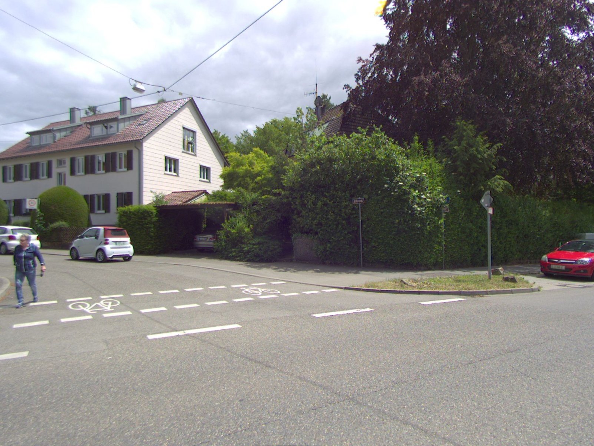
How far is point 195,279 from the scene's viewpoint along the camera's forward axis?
426 inches

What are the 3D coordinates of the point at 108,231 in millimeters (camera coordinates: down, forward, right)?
(361, 16154, -8455)

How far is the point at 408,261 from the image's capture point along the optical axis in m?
15.1

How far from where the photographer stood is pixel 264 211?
18630 millimetres

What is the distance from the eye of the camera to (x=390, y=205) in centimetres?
1516

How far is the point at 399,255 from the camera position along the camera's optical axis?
49.8 feet

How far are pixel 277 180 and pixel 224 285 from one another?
10124 mm

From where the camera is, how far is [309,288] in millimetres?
10076

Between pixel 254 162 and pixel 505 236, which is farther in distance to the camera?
pixel 254 162

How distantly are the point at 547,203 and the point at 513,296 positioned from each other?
1451 cm

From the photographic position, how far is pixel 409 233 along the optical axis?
15043mm

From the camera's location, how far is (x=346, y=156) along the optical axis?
1616 centimetres

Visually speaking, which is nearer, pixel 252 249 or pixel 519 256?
pixel 252 249

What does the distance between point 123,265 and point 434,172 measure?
13479mm

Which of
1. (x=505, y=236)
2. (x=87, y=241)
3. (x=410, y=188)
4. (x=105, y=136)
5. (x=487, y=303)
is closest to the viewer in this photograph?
(x=487, y=303)

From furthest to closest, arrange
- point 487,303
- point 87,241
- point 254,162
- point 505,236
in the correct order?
point 254,162 → point 505,236 → point 87,241 → point 487,303

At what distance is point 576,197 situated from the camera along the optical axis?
2415cm

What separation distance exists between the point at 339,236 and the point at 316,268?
247 cm

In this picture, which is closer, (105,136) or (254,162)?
(254,162)

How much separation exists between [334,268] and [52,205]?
734 inches

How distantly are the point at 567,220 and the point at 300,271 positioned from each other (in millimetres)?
16276

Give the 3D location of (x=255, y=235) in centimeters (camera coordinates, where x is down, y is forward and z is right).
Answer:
(57, 1755, -203)

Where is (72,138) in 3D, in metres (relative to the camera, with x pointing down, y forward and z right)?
(-6.35, 28.23, -17.57)
